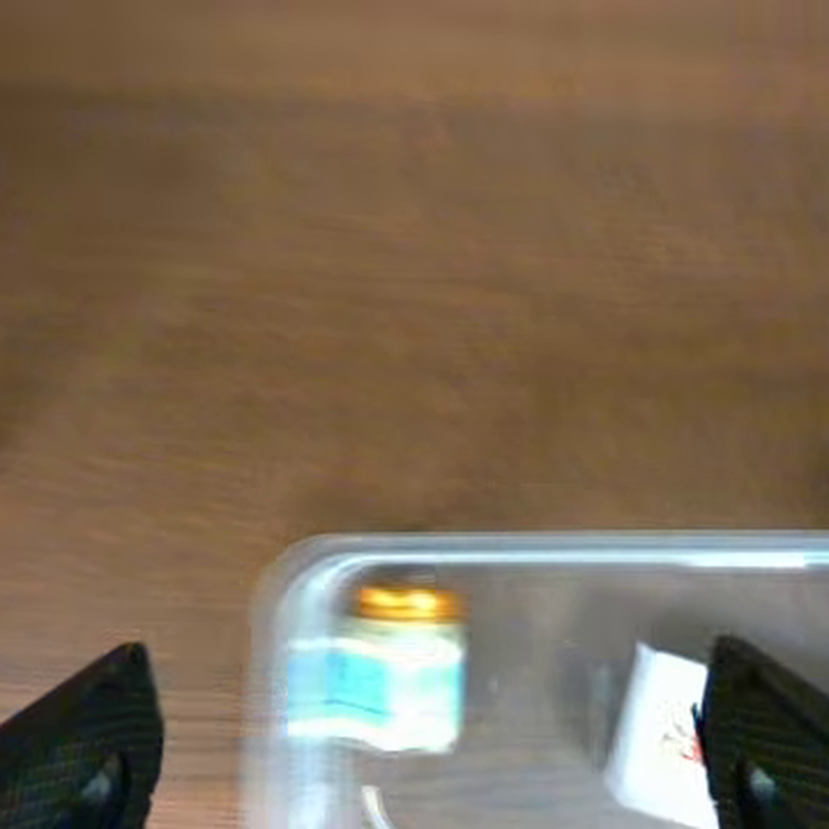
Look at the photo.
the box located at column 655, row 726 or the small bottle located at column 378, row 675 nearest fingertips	the small bottle
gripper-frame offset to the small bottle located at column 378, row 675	1.9 cm to the left, then 10.5 cm down, then 10.5 cm forward
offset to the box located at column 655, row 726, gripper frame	7.2 cm to the right, then 13.0 cm down, then 10.7 cm forward
